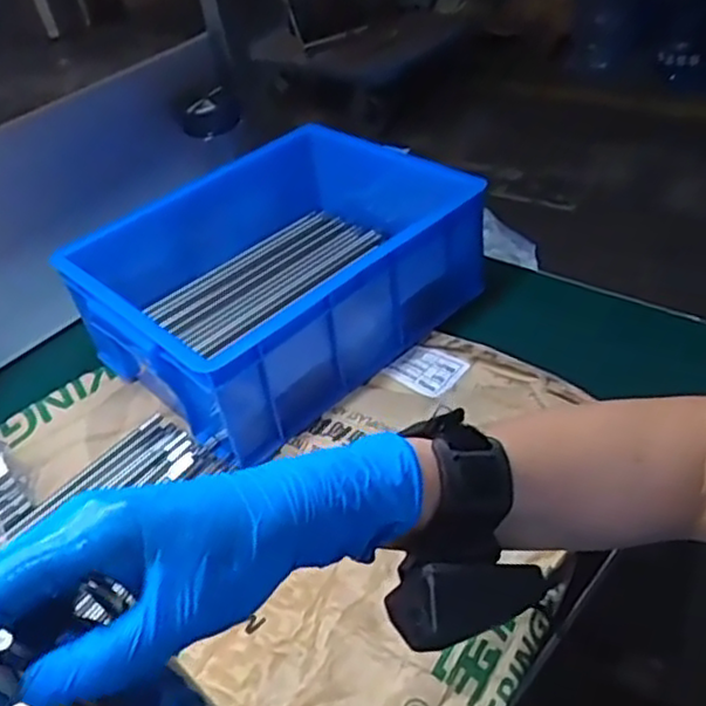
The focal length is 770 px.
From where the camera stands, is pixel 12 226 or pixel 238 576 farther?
pixel 12 226

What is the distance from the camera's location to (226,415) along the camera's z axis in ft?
1.991

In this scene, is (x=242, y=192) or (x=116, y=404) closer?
(x=116, y=404)

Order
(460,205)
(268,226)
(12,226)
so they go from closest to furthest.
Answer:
(460,205) → (12,226) → (268,226)

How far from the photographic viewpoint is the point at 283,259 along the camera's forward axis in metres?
0.831

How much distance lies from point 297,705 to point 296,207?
55.1cm

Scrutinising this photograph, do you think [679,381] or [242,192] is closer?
[679,381]

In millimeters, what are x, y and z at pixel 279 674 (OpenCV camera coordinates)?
(-48, 208, 493)

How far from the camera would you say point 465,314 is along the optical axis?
2.481 feet

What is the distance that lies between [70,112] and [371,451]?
0.613 meters

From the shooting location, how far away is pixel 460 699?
459mm

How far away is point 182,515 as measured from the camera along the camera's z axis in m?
0.254

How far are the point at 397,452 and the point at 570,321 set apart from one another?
0.497m

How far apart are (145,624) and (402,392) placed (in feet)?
1.512

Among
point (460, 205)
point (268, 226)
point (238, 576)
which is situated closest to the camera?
point (238, 576)

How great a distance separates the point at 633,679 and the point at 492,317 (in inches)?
25.03

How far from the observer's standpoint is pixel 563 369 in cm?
75.9

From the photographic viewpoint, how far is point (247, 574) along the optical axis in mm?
261

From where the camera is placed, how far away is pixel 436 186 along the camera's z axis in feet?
2.542

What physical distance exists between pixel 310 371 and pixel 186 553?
1.394 feet

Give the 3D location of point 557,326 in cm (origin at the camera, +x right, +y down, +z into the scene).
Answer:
(20.3, -2.7, 76.0)

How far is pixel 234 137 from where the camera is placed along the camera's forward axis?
0.866 meters

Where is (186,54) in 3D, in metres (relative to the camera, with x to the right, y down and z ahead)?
(-0.178, -0.320, 0.822)
